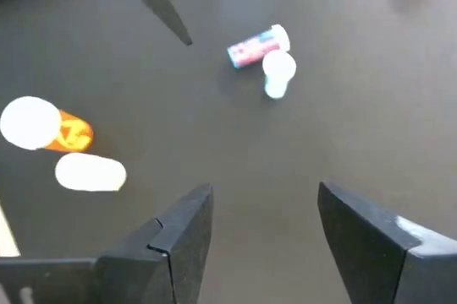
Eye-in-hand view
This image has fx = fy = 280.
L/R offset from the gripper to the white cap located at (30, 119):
Left: 20 centimeters.
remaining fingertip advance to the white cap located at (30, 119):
14 centimeters.
